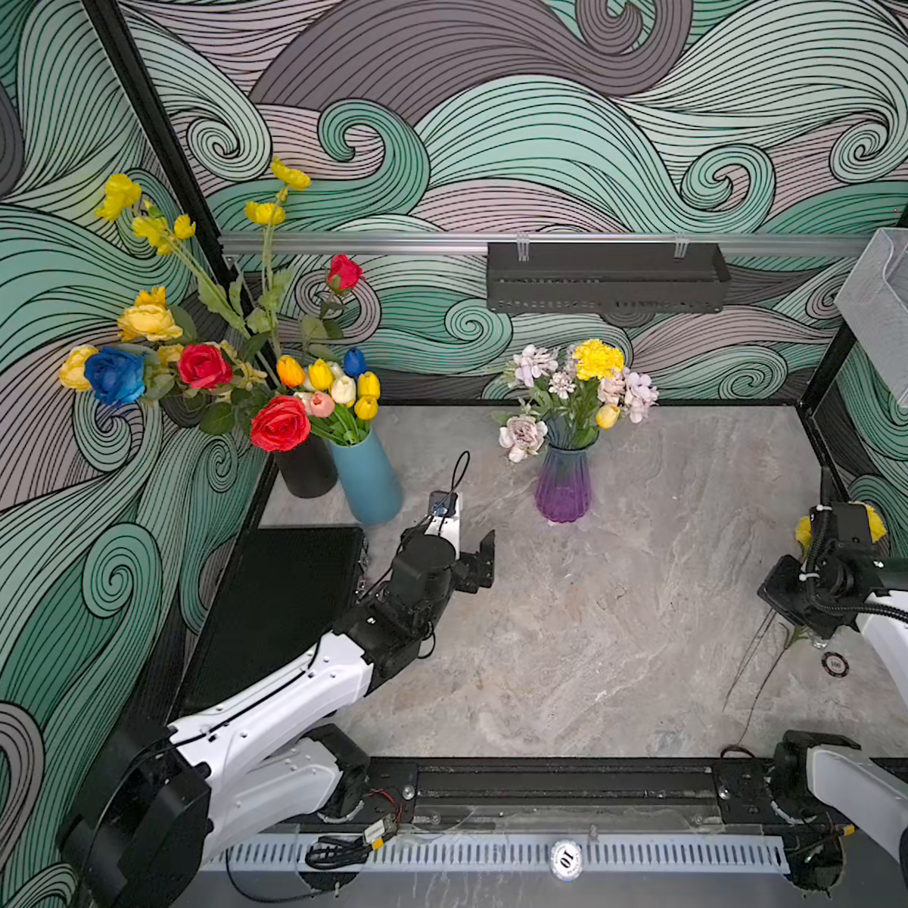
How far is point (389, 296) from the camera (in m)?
1.080
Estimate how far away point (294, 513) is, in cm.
105.8
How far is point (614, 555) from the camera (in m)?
0.999
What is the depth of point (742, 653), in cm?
88.0
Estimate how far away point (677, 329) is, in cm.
114.4
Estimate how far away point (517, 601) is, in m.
0.937
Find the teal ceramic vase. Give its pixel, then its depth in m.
(371, 483), 0.951 m
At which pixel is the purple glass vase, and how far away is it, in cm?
(561, 499), 99.1 cm
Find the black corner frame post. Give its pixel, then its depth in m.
(821, 380), 1.214 m
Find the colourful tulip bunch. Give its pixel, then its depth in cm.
(340, 398), 77.2 cm
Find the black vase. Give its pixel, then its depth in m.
(315, 471), 1.044 m
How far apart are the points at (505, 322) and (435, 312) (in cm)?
14.5
